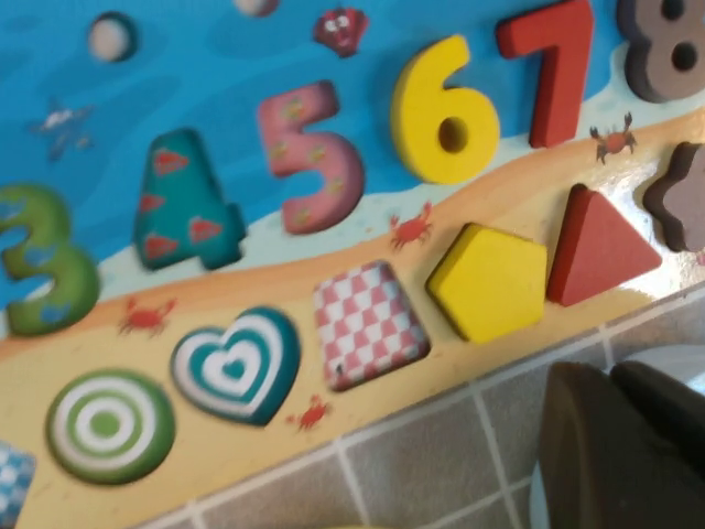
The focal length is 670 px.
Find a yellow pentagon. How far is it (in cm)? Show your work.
Pixel: (488, 283)
Edges: (435, 269), (543, 304)
Span in pixels = sqrt((543 - 435)**2 + (304 - 269)**2) = 114 px
Real span ~ 3.5 cm
Distance from the camera = focal length * real span / span in pixels = 670 * 3.5 / 114 = 20.6 cm
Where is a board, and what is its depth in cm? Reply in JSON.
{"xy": [243, 184], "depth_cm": 18.6}
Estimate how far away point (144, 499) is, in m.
0.201
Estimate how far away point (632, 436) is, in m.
0.085
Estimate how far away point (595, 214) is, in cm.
20.3
